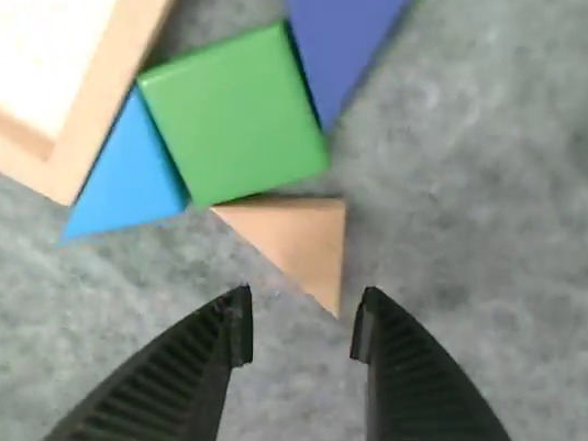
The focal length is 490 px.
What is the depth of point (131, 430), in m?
0.081
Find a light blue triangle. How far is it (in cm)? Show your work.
Pixel: (133, 187)
Edges: (96, 162), (185, 206)
Apparent size = √((185 − 96)² + (206 − 162)²) = 99 px
Physical size ≈ 2.4 cm
Distance from the camera = focal length × physical size / apparent size = 490 × 2.4 / 99 = 11.9 cm
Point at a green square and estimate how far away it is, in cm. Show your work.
Pixel: (229, 105)
Edges: (209, 46), (260, 192)
Apparent size = √((260 − 209)² + (192 − 46)²) = 155 px
Physical size ≈ 3.6 cm
Distance from the camera = focal length × physical size / apparent size = 490 × 3.6 / 155 = 11.4 cm
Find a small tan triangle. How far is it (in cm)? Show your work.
Pixel: (297, 231)
Edges: (274, 263), (330, 198)
Apparent size = √((330 − 274)² + (263 − 198)²) = 86 px
Physical size ≈ 2.3 cm
Distance from the camera = focal length × physical size / apparent size = 490 × 2.3 / 86 = 13.1 cm
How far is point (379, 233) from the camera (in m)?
0.137
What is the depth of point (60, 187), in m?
0.125
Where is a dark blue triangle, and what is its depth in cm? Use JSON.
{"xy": [346, 3], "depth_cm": 10.1}
